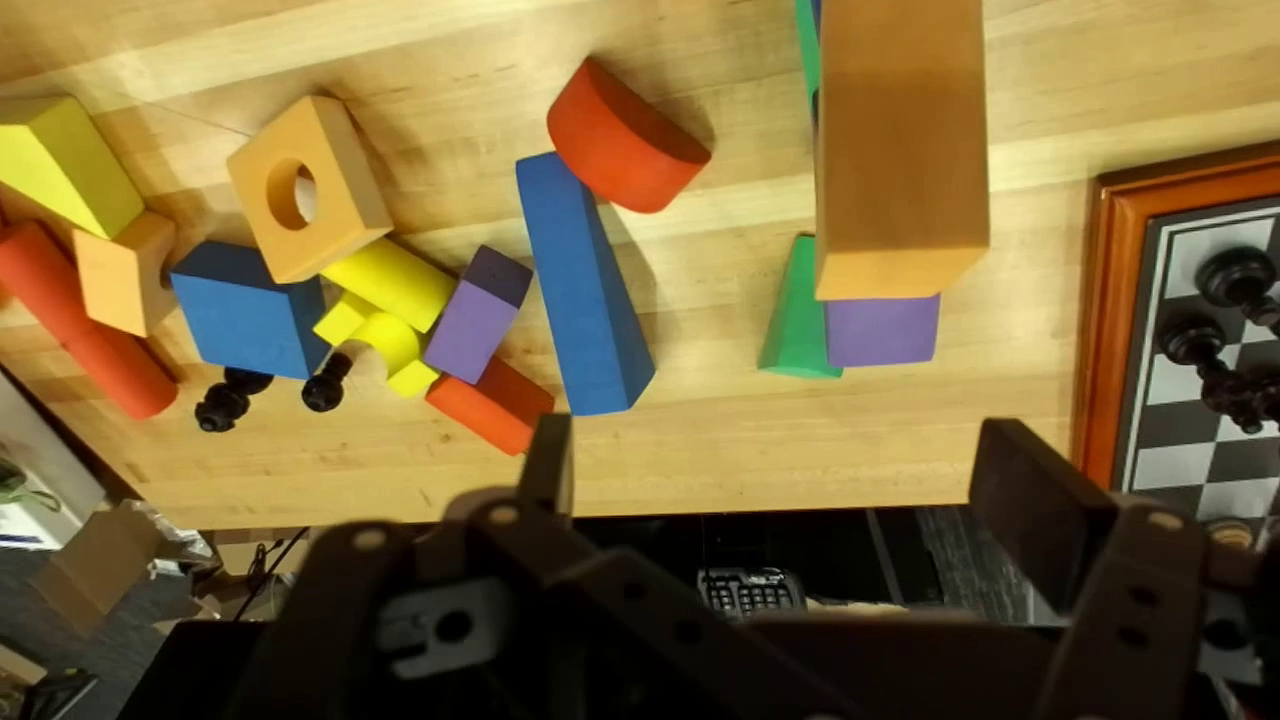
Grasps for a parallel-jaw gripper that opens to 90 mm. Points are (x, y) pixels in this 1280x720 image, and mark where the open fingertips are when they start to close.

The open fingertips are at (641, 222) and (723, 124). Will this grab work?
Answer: Yes

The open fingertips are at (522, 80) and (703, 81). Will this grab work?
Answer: No

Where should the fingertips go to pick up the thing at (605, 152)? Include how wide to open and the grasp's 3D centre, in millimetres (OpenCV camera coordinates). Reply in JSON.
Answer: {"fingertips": [[529, 120], [703, 117]], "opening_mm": 88, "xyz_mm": [-13, -120, 364]}

